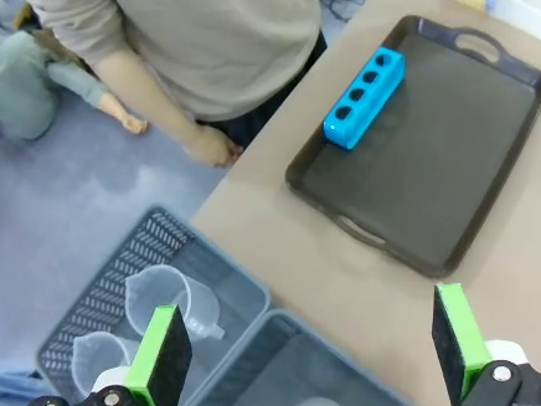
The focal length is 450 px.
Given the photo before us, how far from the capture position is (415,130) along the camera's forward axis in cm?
67.2

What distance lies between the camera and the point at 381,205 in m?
0.65

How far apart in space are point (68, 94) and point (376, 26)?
2064 millimetres

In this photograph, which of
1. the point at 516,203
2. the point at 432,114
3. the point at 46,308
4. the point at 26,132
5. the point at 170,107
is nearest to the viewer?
the point at 516,203

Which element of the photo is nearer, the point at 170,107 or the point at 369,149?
the point at 369,149

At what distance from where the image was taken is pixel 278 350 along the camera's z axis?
0.60 metres

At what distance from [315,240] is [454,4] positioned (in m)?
0.52

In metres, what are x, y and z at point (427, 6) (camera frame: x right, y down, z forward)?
(0.297, -0.366, 0.758)

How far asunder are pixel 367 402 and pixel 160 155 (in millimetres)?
1605

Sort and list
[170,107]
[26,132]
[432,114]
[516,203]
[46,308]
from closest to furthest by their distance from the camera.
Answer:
1. [516,203]
2. [432,114]
3. [170,107]
4. [46,308]
5. [26,132]

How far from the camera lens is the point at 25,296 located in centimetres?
188.3

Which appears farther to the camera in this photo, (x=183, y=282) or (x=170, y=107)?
(x=170, y=107)

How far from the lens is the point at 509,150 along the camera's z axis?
616 mm

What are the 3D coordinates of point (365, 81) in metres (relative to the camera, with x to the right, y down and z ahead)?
(0.148, -0.187, 0.671)

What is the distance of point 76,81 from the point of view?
1.96m

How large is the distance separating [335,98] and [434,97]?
16.5 centimetres

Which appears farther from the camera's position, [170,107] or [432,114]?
[170,107]

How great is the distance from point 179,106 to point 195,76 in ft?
0.28

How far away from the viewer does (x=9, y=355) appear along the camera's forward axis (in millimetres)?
1787

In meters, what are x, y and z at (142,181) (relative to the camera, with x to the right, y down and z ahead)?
(-0.565, -0.090, 1.930)

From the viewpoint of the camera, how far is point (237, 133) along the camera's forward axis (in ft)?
3.13

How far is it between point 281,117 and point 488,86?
35.4cm

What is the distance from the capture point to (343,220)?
0.62 m
